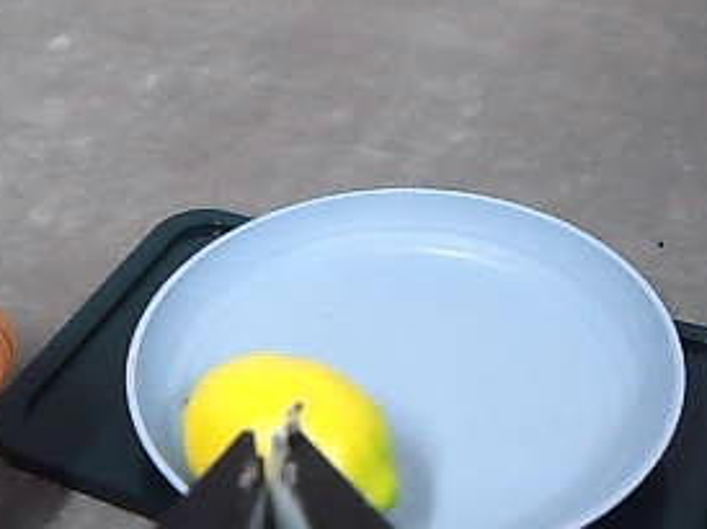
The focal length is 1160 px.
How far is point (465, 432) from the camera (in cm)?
41.9
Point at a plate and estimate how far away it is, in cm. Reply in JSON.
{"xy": [509, 331], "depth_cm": 45.5}
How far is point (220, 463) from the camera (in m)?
0.12
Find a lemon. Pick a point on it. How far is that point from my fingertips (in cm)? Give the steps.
Where the fingertips would meet: at (280, 515), depth ≈ 12.3 cm
Lemon: at (328, 409), depth ≈ 36.5 cm
Forward = object depth − fingertip depth = 36.5 − 12.3 = 24.2 cm
Right of the fingertips ≈ 1.7 cm
Down from the fingertips ≈ 2.5 cm
Distance = √(forward² + right² + down²) = √(24.2² + 1.7² + 2.5²) = 24.4 cm
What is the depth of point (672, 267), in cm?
49.9
